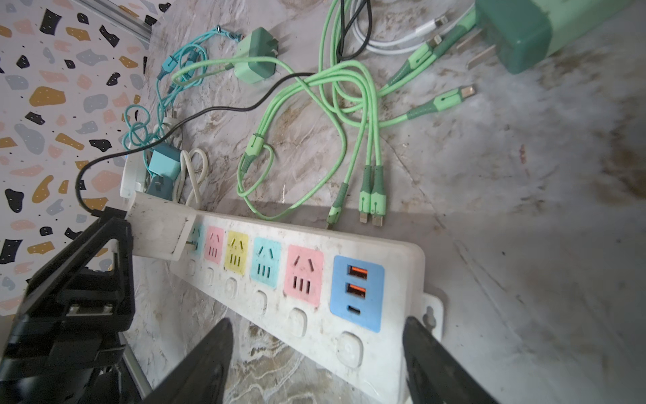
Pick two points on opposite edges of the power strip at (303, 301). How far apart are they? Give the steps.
Physical span ≈ 8.6 cm
Edge pixels: (281, 339), (346, 233)
Span in pixels = √((346 − 281)² + (339 − 233)²) = 124 px
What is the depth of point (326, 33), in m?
0.216
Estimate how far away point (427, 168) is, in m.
0.146
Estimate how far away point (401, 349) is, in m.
0.110
